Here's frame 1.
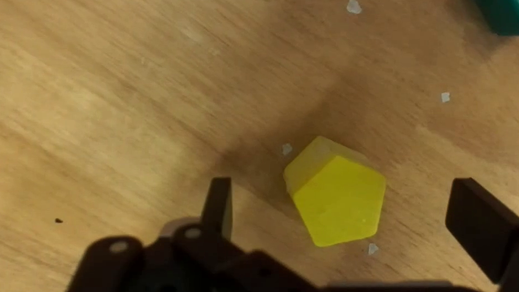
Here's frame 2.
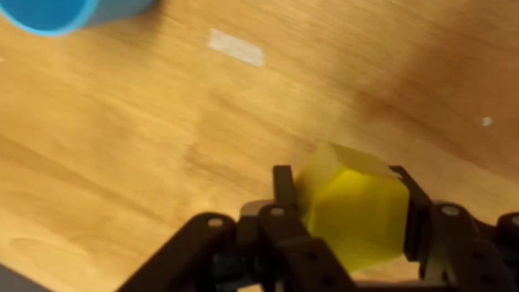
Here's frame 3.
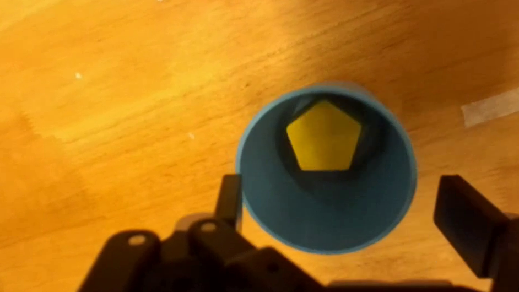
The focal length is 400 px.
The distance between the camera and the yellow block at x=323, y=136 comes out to 8.9 inches.
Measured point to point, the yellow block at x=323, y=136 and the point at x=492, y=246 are 4.5 inches apart.
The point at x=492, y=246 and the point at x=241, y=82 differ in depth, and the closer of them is the point at x=492, y=246.
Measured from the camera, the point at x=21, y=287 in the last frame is 15.0 inches away.
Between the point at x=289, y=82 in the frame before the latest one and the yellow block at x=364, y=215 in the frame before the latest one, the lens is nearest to the yellow block at x=364, y=215 in the frame before the latest one.
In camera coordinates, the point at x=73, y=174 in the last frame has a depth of 12.5 inches.
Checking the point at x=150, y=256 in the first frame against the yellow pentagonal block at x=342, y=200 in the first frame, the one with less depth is the point at x=150, y=256 in the first frame.
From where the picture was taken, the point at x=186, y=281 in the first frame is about 4.5 inches away.
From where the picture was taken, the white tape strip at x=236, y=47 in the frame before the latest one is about 11.3 inches away.
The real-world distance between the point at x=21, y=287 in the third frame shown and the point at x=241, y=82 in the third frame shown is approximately 11.8 inches.
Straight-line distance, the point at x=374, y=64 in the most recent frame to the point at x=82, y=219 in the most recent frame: 10.0 inches.
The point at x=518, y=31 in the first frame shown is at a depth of 6.7 inches.
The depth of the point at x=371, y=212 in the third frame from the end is 6.4 inches.
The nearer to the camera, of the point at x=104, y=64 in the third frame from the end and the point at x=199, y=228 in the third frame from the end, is the point at x=199, y=228 in the third frame from the end.
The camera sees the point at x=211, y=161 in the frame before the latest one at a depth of 12.6 inches.
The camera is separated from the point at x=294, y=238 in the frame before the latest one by 4.1 inches.
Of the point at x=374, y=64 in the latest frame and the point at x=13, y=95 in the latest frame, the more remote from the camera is the point at x=13, y=95 in the latest frame.
